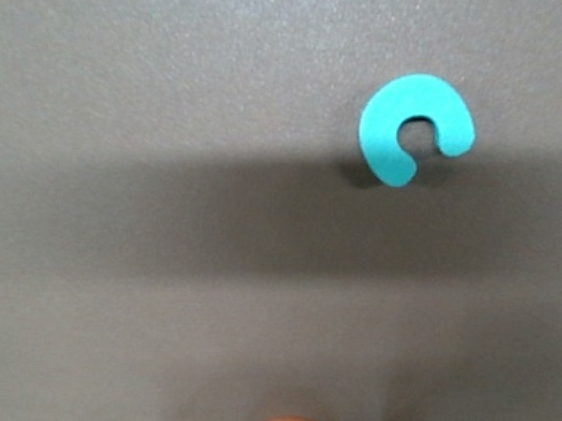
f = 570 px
How far would I have to move to get from the surface at (100, 12) to the surface at (537, 195) in a straight line? -> 0.108 m
What is the distance between the camera and the surface at (100, 12)? -> 0.132 m
please estimate depth for the surface at (40, 380) -> 0.150 m
